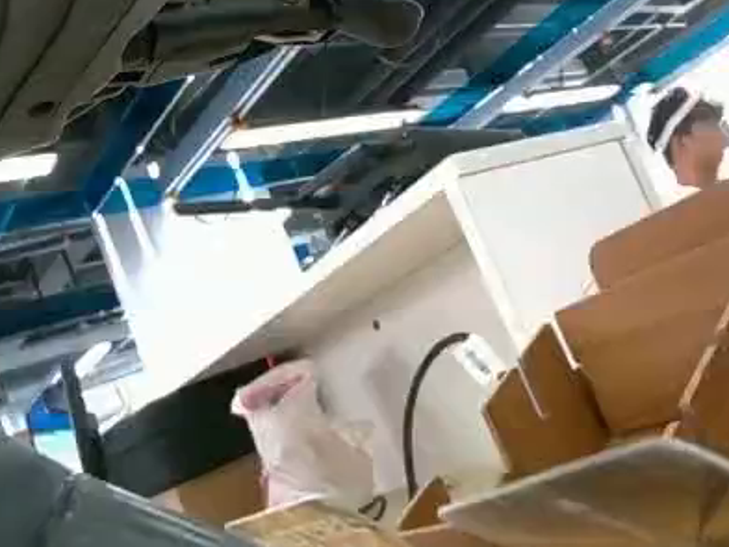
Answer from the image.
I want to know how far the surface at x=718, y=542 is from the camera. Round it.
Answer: Roughly 9 centimeters.
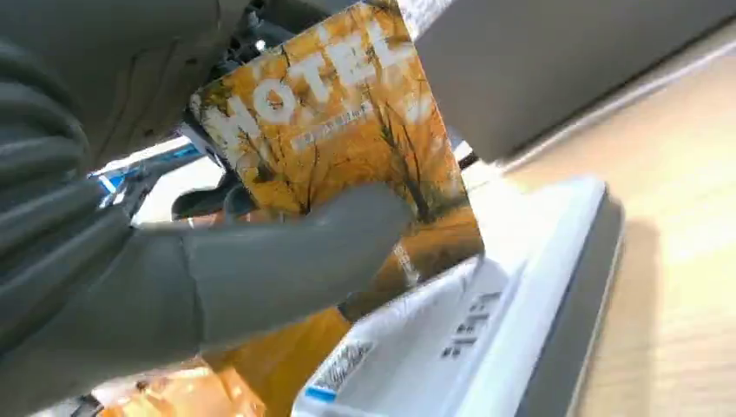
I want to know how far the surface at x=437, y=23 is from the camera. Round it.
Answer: Roughly 28 centimeters.
